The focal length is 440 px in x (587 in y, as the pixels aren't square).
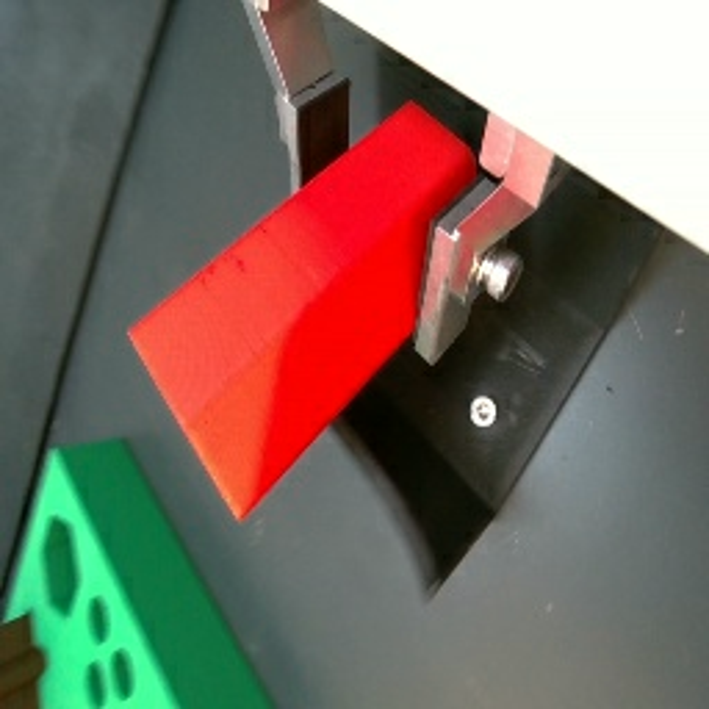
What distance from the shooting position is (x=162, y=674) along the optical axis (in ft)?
0.777

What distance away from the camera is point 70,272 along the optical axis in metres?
0.357

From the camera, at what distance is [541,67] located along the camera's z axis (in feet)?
0.221

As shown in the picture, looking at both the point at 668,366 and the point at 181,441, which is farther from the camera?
the point at 181,441

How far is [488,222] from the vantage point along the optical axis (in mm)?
112

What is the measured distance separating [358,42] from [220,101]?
0.349 ft

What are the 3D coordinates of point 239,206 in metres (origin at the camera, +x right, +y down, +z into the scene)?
(-0.068, -0.072, 0.276)

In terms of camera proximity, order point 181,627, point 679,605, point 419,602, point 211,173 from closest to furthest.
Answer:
point 679,605 → point 419,602 → point 181,627 → point 211,173

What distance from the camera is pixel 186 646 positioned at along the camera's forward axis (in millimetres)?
255

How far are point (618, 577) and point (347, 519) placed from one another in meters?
0.124

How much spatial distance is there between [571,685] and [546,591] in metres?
0.028

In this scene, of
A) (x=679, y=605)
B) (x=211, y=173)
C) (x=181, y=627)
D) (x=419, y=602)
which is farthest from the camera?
(x=211, y=173)

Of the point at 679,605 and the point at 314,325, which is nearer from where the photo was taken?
the point at 314,325

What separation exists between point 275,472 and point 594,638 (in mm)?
142

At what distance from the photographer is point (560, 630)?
0.580 feet

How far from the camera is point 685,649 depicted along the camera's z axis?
156 millimetres

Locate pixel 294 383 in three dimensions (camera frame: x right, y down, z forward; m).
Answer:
(-0.014, 0.005, 0.115)

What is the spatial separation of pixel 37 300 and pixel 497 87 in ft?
1.321

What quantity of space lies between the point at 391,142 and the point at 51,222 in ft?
1.061

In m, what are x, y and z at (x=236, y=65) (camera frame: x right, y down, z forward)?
(-0.071, -0.142, 0.278)

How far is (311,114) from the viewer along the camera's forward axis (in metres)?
0.140

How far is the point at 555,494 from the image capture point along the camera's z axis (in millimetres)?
179
